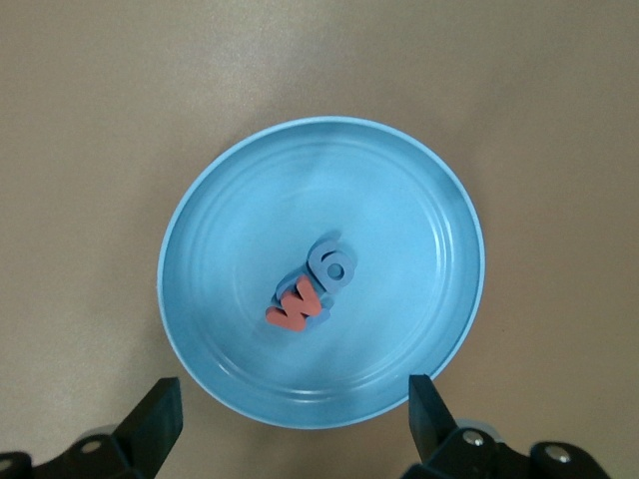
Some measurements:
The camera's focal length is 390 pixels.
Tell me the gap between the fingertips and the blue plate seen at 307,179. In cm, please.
11.8 cm
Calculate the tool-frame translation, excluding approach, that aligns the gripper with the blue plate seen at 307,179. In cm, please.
0.3 cm right and 8.8 cm up
